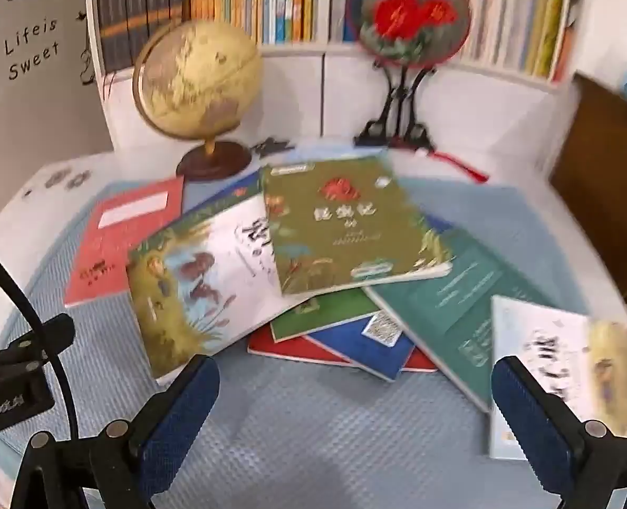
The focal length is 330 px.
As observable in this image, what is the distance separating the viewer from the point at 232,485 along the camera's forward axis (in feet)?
0.655

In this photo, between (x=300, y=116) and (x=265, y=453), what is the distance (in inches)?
23.59

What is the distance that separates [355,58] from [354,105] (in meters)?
0.102

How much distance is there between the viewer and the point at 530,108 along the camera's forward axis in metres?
0.549

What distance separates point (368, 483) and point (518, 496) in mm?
133

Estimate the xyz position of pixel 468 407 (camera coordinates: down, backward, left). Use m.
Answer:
(0.136, -0.240, -0.133)

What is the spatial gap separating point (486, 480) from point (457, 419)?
63mm

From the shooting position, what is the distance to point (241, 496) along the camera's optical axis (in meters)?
0.194

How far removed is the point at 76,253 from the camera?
0.366 m

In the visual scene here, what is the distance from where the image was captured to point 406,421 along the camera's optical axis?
0.778ft

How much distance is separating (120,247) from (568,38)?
0.908 metres

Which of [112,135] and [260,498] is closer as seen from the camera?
[260,498]

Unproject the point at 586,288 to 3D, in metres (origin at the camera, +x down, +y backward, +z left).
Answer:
(0.050, -0.344, -0.390)

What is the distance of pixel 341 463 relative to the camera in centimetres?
21.4

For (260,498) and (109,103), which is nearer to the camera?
(260,498)

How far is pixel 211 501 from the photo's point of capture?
7.43 inches

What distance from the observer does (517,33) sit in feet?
1.477

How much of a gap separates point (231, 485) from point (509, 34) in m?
0.823

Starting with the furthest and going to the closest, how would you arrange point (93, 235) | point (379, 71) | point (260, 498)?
point (379, 71)
point (93, 235)
point (260, 498)

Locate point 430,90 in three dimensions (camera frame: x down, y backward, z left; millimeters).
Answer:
(-333, -562, -227)

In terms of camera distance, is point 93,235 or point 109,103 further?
point 109,103

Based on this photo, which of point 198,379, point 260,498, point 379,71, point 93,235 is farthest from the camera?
point 379,71

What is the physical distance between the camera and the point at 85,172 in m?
0.546
